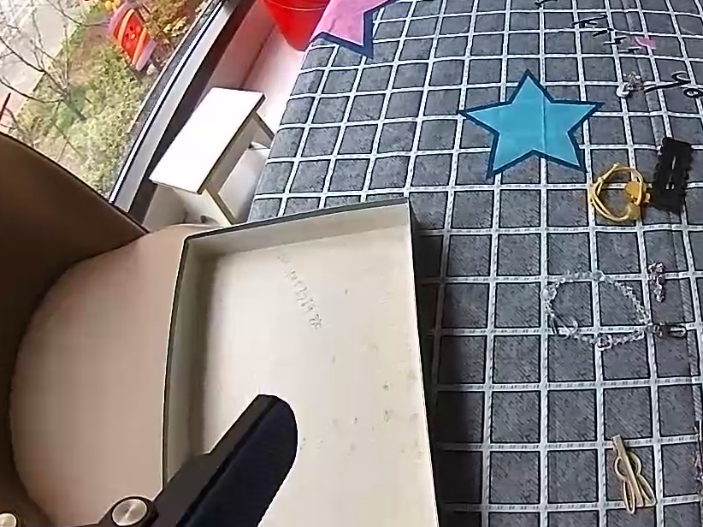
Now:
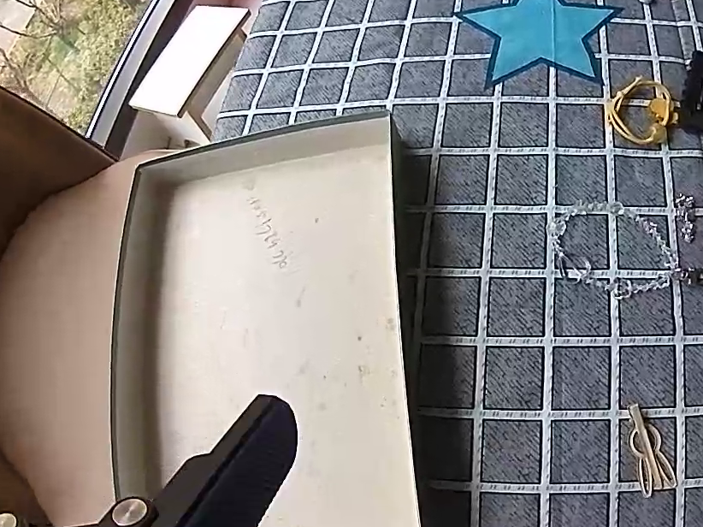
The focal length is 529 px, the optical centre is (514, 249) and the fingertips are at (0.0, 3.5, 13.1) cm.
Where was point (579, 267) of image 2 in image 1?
[568, 325]
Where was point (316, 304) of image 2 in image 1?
[347, 360]
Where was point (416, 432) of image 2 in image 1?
[435, 464]
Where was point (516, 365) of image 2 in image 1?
[517, 407]
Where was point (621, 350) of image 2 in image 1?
[604, 392]
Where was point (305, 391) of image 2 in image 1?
[338, 434]
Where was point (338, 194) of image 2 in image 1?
[365, 268]
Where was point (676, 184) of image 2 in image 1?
[649, 253]
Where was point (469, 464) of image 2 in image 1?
[479, 489]
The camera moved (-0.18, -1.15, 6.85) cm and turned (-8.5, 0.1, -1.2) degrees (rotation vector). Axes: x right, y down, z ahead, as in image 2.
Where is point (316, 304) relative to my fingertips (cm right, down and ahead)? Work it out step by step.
In image 1: (347, 360)
Lens distortion: small
With the camera's turn undone = (347, 360) rotated by (8.5, -0.1, 1.2) degrees = (348, 277)
Parallax in x = 348 - 316 = 32 px
Pixels from centre = 348 - 514 = -166 px
Depth = (focal length * move right - pixels from centre * move ahead) / parallax = (529 * (-0.18) - (-166) * 6.85) / 32 = (-95.22 - (-1137.1)) / 32 = 1041.88 / 32 = 32.6 cm
Right of the camera: about -12.9 cm
Down from the camera: about 3.6 cm
From the fingertips = (right, down, depth) - fingertips = (-12.9, 3.6, 32.6) - (0.0, 3.5, 13.1) = (-12.9, 0.1, 19.5) cm
Would the fingertips close on that exact spot? no
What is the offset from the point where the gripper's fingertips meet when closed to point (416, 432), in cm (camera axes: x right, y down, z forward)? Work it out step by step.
In image 1: (435, 464)
Lens distortion: too large to triangulate
Estimated depth: about 26.5 cm
Right of the camera: about -5.2 cm
Down from the camera: about 9.7 cm
From the fingertips = (right, down, depth) - fingertips = (-5.2, 9.7, 26.5) - (0.0, 3.5, 13.1) = (-5.2, 6.2, 13.4) cm
Would the fingertips close on that exact spot? no
